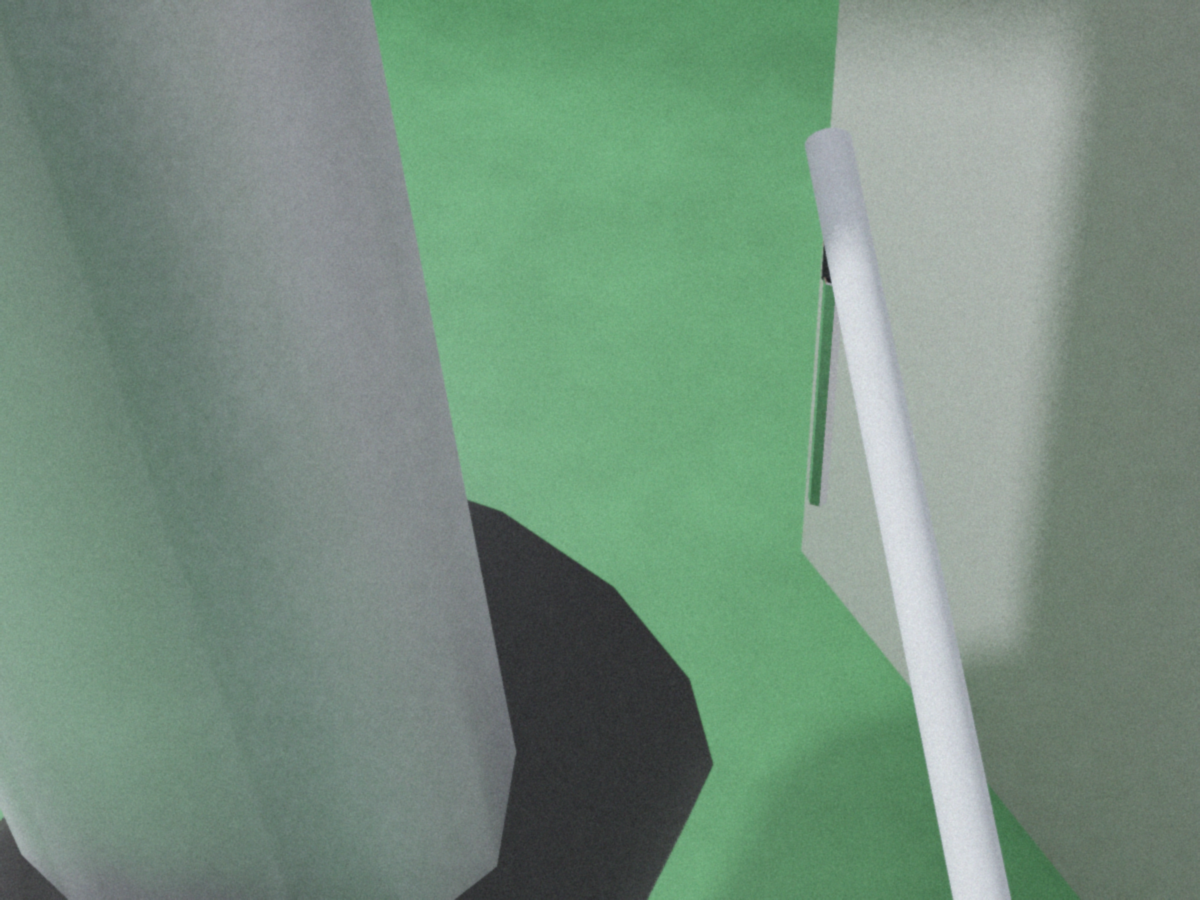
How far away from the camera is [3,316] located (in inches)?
10.25

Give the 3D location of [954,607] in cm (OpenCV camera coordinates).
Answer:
(9.6, 4.3, 61.3)

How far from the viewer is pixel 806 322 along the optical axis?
2.514 feet

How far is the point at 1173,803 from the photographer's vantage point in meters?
0.544

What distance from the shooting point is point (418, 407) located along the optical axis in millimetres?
313

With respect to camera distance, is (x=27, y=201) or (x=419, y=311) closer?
(x=27, y=201)

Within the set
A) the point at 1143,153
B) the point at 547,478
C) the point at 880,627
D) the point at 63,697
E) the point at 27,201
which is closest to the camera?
the point at 27,201

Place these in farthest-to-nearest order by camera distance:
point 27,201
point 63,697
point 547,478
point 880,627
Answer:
1. point 547,478
2. point 880,627
3. point 63,697
4. point 27,201

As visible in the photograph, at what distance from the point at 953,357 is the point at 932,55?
0.265 feet

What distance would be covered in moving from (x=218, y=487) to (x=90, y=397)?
23 millimetres

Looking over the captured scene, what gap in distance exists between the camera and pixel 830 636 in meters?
0.672

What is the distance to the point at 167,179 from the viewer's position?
0.255 metres

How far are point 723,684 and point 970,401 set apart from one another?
0.138 m

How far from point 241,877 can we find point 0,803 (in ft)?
0.153

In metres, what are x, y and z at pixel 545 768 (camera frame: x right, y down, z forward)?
(-0.009, 0.055, 0.389)

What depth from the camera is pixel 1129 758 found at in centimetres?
55.6

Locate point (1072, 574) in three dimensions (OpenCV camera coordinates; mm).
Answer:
(114, 30, 548)

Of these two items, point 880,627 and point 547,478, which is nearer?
point 880,627

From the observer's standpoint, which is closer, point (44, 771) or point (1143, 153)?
point (44, 771)

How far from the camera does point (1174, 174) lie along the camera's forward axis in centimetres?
45.2

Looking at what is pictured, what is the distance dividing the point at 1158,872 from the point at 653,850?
199 mm

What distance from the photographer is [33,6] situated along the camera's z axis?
23.4 centimetres

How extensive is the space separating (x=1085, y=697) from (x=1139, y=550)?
62mm
